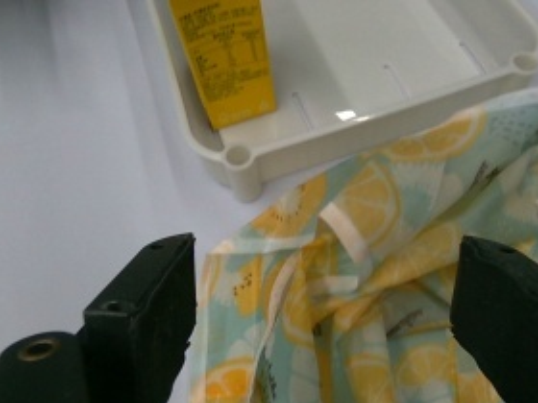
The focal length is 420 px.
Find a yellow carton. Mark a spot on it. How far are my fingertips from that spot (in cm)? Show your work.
Where the fingertips would meet: pixel (316, 254), depth ≈ 11.2 cm
Yellow carton: pixel (220, 25), depth ≈ 19.9 cm
Forward = object depth − fingertip depth = 19.9 − 11.2 = 8.7 cm
Right of the fingertips ≈ -3.9 cm
Down from the fingertips ≈ -10.4 cm
Distance = √(forward² + right² + down²) = √(8.7² + (-3.9)² + (-10.4)²) = 14.1 cm
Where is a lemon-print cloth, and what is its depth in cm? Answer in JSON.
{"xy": [337, 377], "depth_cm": 15.1}
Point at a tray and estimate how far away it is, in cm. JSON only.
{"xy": [385, 62], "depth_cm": 27.7}
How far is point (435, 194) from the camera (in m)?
0.16
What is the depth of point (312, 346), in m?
0.15
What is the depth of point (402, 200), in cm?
15.9
